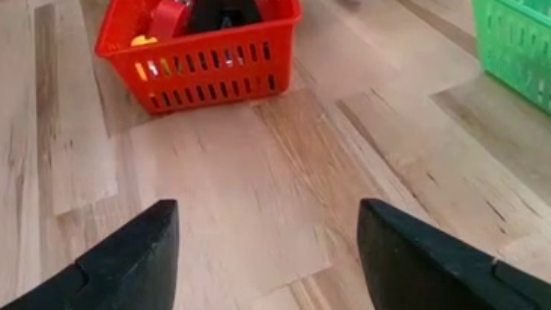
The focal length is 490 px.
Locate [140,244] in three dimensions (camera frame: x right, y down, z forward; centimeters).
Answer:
(-2.2, 1.5, 8.0)

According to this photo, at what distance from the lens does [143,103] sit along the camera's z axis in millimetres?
294

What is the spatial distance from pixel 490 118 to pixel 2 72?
0.349 m

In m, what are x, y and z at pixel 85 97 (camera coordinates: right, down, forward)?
(-0.133, -0.041, 0.330)

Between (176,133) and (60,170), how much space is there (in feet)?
0.236

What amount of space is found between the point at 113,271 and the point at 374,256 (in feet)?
0.170

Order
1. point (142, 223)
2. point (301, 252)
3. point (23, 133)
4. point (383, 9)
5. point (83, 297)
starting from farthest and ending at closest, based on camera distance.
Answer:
1. point (383, 9)
2. point (23, 133)
3. point (301, 252)
4. point (142, 223)
5. point (83, 297)

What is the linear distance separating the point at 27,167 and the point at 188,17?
148mm

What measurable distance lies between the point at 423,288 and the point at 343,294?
13.1cm

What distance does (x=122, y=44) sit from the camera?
292 mm

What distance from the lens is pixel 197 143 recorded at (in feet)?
0.931

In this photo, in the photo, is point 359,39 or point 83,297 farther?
point 359,39

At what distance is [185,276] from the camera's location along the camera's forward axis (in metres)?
0.222

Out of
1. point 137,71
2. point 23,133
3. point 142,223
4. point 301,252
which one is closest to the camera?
point 142,223

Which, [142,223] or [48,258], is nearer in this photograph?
[142,223]

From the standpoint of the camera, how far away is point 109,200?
258 millimetres

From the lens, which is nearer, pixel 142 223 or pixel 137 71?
pixel 142 223

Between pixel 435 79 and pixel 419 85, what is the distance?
0.035 feet

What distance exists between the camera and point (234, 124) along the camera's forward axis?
0.958 feet

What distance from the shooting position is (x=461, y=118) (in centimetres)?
27.0

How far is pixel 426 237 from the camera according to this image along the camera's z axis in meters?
0.088

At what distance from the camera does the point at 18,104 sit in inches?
13.16

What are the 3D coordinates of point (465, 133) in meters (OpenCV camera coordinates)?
(0.097, -0.012, 0.262)
